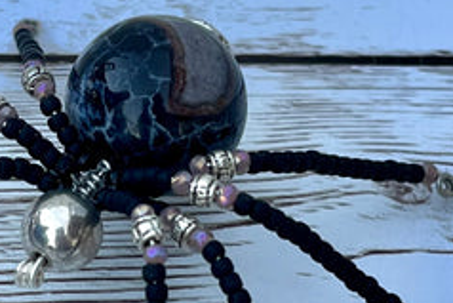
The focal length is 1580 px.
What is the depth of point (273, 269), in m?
0.214
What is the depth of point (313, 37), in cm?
24.3
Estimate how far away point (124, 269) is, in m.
0.214
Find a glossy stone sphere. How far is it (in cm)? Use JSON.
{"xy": [158, 92], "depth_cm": 19.9}
